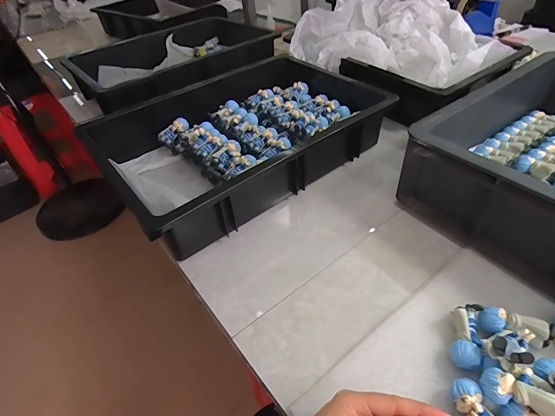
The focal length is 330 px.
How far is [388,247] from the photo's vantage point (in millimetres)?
443

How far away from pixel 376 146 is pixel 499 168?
0.875 feet

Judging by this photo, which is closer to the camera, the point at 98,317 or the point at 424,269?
the point at 424,269

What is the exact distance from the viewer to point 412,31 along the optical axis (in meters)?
0.58

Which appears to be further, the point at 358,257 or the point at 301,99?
the point at 301,99

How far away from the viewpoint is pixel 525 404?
265mm

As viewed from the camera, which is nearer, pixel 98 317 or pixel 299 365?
pixel 299 365

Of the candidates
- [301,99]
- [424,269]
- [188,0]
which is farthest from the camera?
[188,0]

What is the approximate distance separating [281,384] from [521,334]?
0.23 m

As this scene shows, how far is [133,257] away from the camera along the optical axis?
1.58 meters

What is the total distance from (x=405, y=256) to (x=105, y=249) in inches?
59.94

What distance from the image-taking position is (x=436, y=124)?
43.1 centimetres

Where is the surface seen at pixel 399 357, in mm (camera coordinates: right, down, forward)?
(123, 150, 331)

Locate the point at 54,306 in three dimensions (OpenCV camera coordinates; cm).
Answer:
(-102.7, 45.6, 156.1)

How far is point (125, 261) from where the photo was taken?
157.8 cm

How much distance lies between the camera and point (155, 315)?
1.57 m

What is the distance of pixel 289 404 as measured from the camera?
0.32 metres

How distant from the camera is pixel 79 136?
1.841 feet

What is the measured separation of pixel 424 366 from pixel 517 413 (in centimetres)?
7.7

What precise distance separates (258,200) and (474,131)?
13.39 inches

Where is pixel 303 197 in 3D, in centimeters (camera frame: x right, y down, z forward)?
(4.1, -1.6, 52.1)

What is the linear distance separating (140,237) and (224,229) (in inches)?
49.24

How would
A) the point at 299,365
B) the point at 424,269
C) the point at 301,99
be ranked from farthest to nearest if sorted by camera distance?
the point at 301,99
the point at 424,269
the point at 299,365
